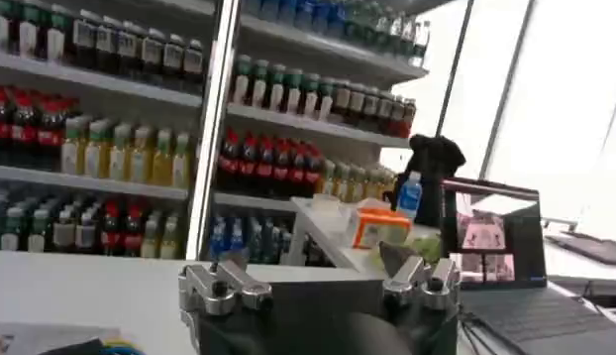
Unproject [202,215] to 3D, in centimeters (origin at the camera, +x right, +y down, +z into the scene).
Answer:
(-39.2, 14.2, 121.7)

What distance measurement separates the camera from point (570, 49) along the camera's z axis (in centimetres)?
236.8

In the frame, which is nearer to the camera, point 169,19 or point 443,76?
point 169,19

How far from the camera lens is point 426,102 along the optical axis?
2045 millimetres

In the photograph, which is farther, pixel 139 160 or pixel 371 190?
pixel 371 190

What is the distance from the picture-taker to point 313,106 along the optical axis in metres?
1.398

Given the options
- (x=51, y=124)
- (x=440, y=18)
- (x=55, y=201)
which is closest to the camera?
(x=51, y=124)

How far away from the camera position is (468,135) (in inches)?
91.98

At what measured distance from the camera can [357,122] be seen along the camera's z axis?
1499mm

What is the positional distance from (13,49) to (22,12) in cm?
12.1

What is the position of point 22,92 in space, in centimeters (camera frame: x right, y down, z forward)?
(-106.4, -31.4, 121.7)

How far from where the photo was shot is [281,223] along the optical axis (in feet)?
5.049

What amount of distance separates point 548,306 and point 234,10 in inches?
46.98

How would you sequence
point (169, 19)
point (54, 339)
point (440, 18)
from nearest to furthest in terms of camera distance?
point (54, 339)
point (169, 19)
point (440, 18)

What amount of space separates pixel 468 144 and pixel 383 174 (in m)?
1.159

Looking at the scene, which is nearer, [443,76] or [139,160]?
[139,160]

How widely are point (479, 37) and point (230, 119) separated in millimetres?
1801

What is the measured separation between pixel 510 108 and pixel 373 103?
1.479 m

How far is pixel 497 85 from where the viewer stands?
2.321 meters

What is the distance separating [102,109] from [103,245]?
24.06 inches

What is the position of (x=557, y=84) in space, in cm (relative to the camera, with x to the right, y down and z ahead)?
(183.7, -68.1, 239.9)

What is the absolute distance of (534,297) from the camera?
70.4 centimetres

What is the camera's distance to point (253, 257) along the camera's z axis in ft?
4.560
